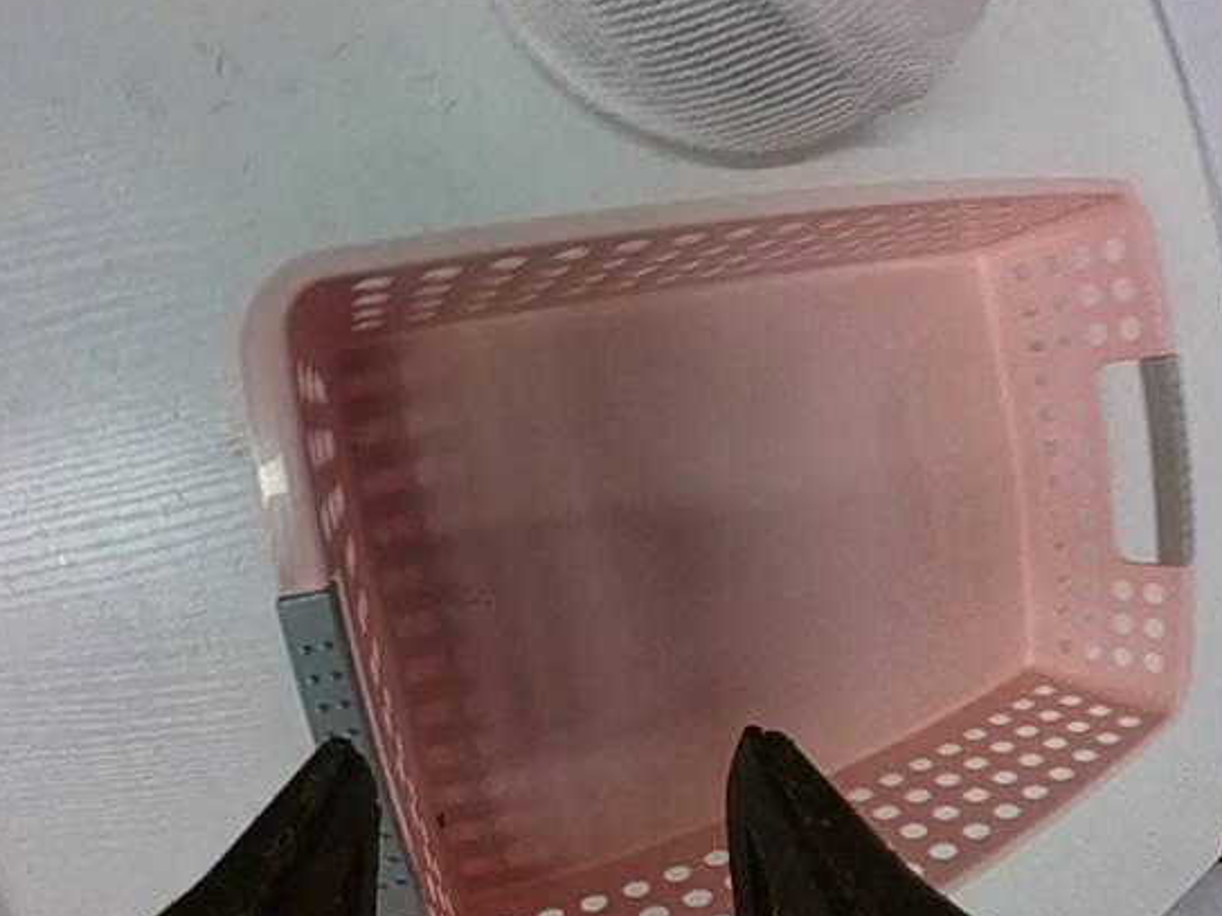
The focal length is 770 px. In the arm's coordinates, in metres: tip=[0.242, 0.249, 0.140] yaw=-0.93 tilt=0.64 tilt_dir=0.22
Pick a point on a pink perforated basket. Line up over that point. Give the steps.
Pink perforated basket: pixel (644, 485)
Where the gripper would land: (424, 610)
Error right in the picture: about 0.070 m
Error up in the picture: about 0.037 m
Picture right, in the arm's axes = (cos(yaw), sin(yaw)) = (cos(-0.93), sin(-0.93)) = (0.598, -0.802)
Picture up, in the arm's axes = (-sin(yaw), cos(yaw)) = (0.802, 0.598)
Move = error right * picture right + error up * picture up = 0.070 * (0.598, -0.802) + 0.037 * (0.802, 0.598) = (0.072, -0.034) m
Goal = tip + move = (0.242, 0.249) + (0.072, -0.034) = (0.314, 0.215) m
Distance to move = sqrt(0.072^2 + (-0.034)^2) = 0.080 m
Lined up before the move (within 0.02 m)? 0.080 >= 0.02, so no
